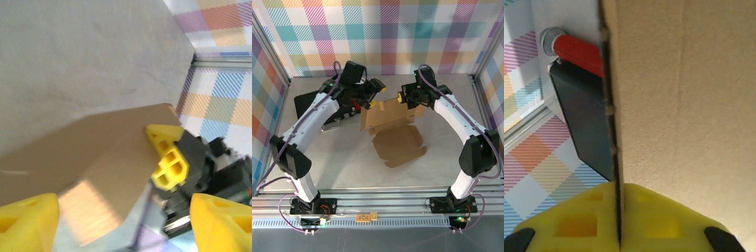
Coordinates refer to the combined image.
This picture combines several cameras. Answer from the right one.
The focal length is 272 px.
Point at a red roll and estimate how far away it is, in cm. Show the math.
Pixel: (579, 55)
Endpoints: (569, 61), (578, 39)
Span in pixels = sqrt((578 - 569)**2 + (61 - 39)**2) = 24 px
True span ~ 4.0 cm
Depth = focal length * true span / span in pixels = 272 * 4.0 / 24 = 45.3 cm
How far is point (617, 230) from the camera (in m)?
0.06
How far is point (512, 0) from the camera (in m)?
0.48
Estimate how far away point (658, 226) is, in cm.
7.1
